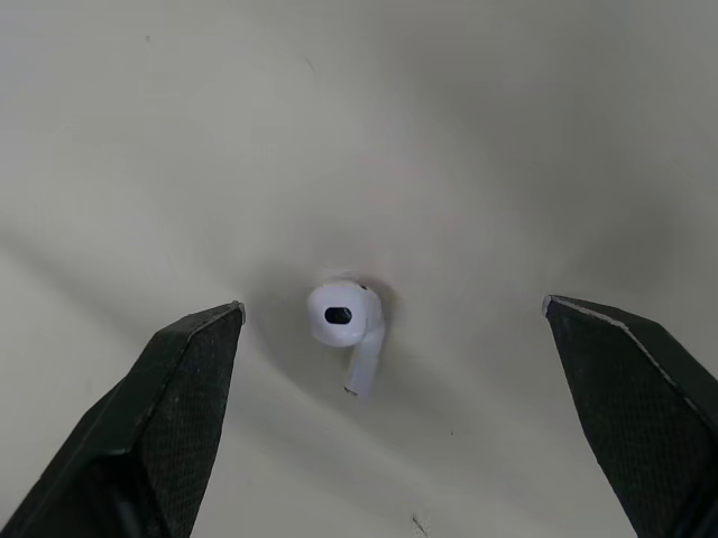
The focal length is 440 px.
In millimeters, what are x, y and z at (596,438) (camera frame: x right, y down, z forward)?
(44, 32, 81)

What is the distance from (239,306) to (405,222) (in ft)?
0.144

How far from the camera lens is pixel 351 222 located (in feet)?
0.338

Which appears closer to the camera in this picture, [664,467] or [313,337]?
[664,467]

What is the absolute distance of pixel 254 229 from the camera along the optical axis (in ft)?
0.345

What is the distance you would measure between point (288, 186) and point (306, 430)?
68mm

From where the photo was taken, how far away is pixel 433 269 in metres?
0.105

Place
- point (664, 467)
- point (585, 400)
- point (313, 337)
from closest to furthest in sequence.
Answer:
1. point (664, 467)
2. point (585, 400)
3. point (313, 337)

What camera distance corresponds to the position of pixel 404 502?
0.132 meters

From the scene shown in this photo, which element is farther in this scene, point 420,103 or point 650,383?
point 420,103

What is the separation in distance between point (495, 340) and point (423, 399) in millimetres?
25

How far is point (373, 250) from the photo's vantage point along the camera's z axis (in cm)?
10.5

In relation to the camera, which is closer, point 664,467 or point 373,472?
point 664,467

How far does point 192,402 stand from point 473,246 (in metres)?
0.068

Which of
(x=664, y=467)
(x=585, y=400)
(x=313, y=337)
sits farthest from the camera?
(x=313, y=337)

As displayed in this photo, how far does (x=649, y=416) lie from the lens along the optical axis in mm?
66

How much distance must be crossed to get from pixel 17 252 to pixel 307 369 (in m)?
0.083

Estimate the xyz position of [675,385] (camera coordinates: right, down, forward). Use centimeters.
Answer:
(4.6, 1.7, 6.2)

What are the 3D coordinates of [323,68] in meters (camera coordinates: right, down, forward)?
(-0.008, -0.042, 0.091)

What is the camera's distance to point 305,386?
0.385 feet

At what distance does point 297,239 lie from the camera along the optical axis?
0.105m

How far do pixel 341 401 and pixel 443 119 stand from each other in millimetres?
77

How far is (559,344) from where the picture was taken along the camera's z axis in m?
0.093
